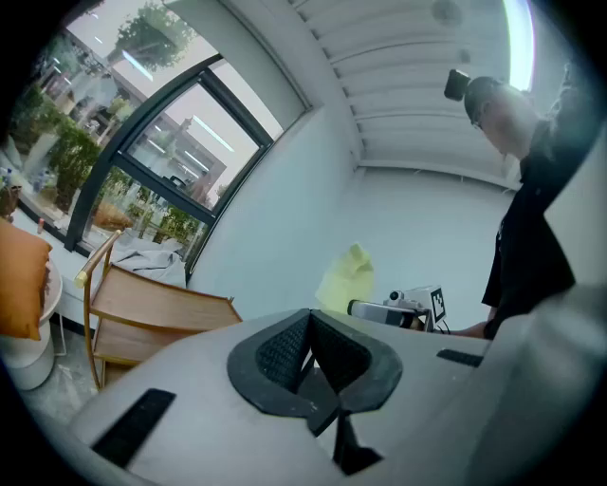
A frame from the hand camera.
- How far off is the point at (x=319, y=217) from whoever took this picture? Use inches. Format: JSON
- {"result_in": 60.2}
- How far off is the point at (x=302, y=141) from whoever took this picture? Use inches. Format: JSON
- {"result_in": 42.7}
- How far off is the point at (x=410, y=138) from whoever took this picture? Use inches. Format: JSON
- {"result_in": 48.5}
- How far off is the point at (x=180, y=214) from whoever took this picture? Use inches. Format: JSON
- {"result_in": 37.4}
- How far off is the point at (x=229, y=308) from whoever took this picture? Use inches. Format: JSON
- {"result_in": 28.0}
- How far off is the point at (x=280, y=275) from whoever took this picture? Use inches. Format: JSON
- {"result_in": 51.6}
